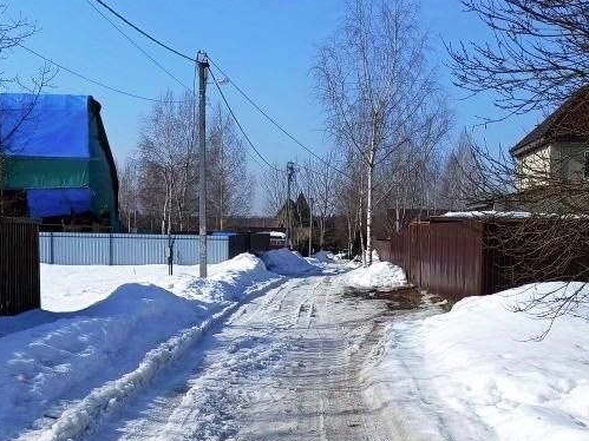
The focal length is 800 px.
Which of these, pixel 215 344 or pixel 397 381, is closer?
pixel 397 381

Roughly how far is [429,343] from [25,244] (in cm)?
686

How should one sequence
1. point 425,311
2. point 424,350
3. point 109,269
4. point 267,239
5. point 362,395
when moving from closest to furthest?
point 362,395 < point 424,350 < point 425,311 < point 109,269 < point 267,239

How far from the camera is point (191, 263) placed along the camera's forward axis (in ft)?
119

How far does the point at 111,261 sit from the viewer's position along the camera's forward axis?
1403 inches

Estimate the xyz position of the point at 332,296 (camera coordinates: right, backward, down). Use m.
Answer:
(1.08, -22.59, 2.17)

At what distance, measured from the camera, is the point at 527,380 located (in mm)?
8055

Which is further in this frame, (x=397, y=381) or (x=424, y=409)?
(x=397, y=381)

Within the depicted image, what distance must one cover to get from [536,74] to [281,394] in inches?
166

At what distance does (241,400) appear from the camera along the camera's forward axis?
8221 millimetres

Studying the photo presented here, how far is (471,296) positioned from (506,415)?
1042cm

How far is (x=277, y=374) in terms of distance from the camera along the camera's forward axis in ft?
32.2

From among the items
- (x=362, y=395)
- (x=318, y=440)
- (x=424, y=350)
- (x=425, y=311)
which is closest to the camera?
(x=318, y=440)

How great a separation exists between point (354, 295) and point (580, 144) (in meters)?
16.2

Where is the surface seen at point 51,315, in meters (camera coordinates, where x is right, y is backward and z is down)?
(-3.89, -12.94, 1.54)

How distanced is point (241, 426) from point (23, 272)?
7493mm

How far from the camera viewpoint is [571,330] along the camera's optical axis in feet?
35.1

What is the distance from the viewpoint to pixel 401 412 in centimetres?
758

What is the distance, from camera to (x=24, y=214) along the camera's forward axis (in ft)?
116

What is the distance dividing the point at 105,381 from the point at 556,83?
5.48 metres

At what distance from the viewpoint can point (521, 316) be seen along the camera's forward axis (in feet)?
39.7

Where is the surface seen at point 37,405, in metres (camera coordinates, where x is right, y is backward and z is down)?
(-2.34, -7.27, 1.69)

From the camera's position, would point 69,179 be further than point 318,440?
Yes
